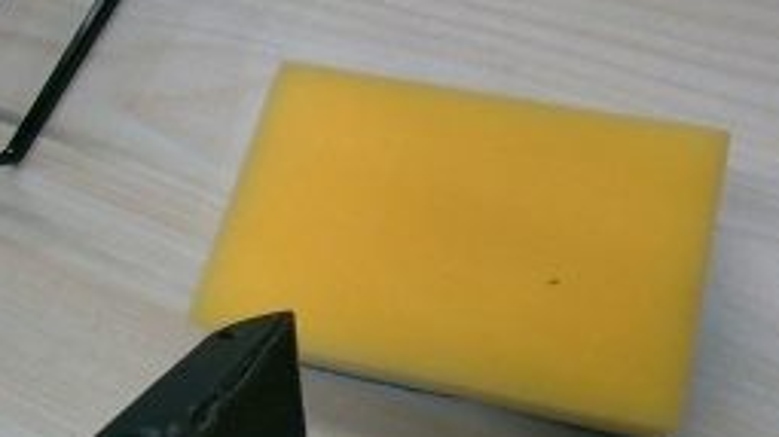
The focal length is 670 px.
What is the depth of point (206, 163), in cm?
19.8
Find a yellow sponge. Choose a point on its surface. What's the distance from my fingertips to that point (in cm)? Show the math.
Where the fingertips would meet: at (545, 359), depth ≈ 11.2 cm
Yellow sponge: at (475, 230), depth ≈ 14.6 cm
Forward = object depth − fingertip depth = 14.6 − 11.2 = 3.4 cm
Right of the fingertips ≈ -1.3 cm
Down from the fingertips ≈ -2.6 cm
Total distance = √(forward² + right² + down²) = √(3.4² + (-1.3)² + (-2.6)²) = 4.5 cm
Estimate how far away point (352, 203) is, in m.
0.151
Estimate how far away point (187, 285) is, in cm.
18.6
